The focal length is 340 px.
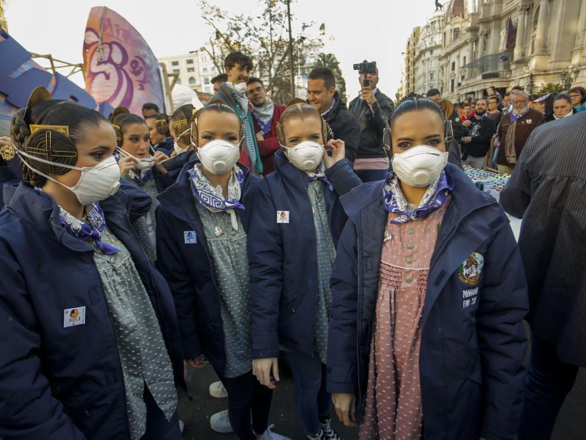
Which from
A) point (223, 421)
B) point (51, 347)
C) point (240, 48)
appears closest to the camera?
point (51, 347)

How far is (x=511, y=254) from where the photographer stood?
1.41 meters

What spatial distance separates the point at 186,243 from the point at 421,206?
53.1 inches

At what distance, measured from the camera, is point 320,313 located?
2.11 metres

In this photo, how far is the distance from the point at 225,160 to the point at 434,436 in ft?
5.87

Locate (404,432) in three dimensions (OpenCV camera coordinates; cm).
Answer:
(51, 98, 155)

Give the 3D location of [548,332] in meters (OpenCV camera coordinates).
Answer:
(1.38, 0.60, 1.82)

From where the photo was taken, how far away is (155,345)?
1766 millimetres

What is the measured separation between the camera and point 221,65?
19526 mm

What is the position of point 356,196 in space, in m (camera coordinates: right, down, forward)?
(0.32, -0.12, 1.69)

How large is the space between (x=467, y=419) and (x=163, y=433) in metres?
1.51

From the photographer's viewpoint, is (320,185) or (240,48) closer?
(320,185)

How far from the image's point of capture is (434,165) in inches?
60.3

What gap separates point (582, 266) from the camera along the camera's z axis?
1.65 metres

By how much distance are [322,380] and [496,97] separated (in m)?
10.3

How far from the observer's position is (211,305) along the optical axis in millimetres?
2088

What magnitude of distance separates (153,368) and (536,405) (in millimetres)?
2253

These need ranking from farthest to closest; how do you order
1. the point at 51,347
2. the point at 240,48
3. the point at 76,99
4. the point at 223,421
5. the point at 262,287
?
the point at 240,48
the point at 76,99
the point at 223,421
the point at 262,287
the point at 51,347

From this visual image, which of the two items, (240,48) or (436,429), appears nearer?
(436,429)

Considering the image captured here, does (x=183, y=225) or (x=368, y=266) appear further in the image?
(x=183, y=225)

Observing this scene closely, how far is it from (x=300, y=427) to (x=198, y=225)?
1.85m

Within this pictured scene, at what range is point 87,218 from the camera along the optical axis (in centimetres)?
164

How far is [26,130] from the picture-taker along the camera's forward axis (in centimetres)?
144
